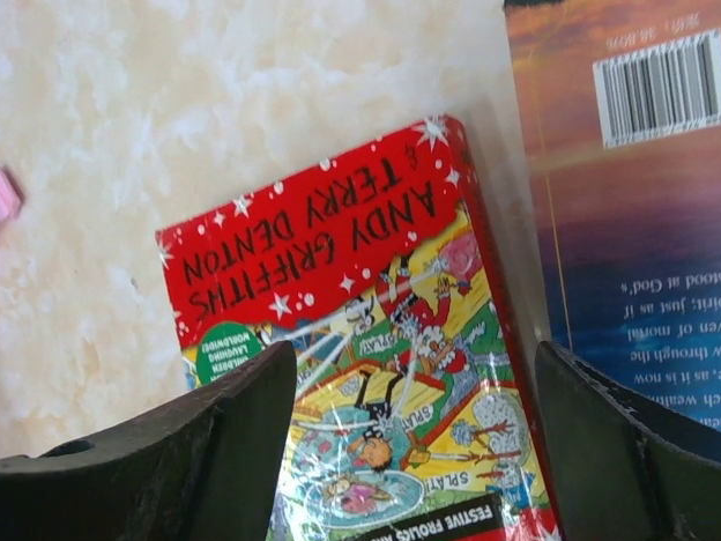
From the wrist camera view, is the cover at (339, 265) on the gripper's left side?
=> yes
How far must I push the gripper forward so the fingertips line up with the cover at (339, 265)? In meters, please. Round it.
=> 0.04 m
